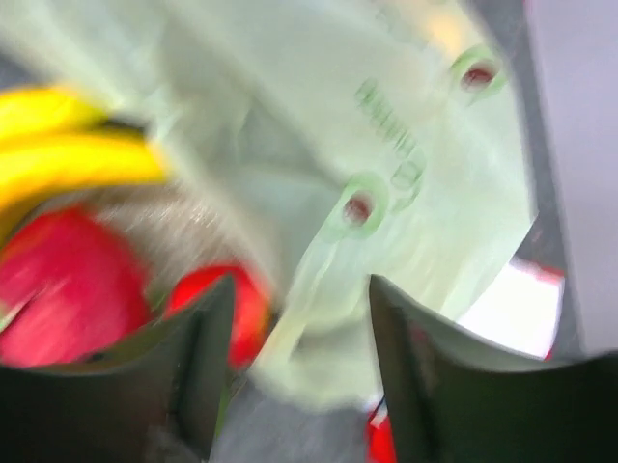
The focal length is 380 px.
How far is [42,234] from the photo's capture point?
0.223 meters

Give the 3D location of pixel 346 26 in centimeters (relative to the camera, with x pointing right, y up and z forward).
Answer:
(2.8, 14.8, 26.9)

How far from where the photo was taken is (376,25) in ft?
0.905

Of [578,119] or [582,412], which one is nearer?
[582,412]

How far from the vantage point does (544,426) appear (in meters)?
0.046

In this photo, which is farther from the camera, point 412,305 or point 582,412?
point 412,305

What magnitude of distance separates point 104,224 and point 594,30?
0.477m

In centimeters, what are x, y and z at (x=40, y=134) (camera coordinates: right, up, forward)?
(-16.6, 6.1, 23.1)

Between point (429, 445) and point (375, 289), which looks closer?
point (429, 445)

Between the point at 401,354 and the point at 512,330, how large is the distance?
1.006ft

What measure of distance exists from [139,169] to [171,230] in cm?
7.7

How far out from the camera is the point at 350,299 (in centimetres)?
27.1

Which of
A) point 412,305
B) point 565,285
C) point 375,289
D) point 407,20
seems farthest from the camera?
point 565,285

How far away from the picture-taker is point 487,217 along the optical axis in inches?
10.50

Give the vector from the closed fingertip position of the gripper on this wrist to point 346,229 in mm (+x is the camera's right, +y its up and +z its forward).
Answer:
(31, 23, 132)

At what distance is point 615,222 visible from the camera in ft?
1.299

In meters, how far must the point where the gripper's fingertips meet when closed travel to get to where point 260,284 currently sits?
0.124

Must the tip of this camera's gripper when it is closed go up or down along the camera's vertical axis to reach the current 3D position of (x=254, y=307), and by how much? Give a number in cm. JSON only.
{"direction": "down", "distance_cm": 3.2}

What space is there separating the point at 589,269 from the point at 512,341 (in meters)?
0.172

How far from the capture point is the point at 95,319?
0.714 ft

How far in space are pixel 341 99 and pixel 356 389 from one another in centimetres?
19.8

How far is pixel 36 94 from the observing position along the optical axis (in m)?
0.233

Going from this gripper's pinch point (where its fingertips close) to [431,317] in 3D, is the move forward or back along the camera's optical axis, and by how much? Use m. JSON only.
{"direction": "back", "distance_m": 0.048}

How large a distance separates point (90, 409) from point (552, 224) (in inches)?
19.98

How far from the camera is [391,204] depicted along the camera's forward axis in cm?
28.0

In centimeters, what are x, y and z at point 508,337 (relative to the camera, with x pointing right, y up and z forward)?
(18.7, -9.8, 34.8)

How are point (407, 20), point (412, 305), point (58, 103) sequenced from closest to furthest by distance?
point (412, 305) < point (58, 103) < point (407, 20)
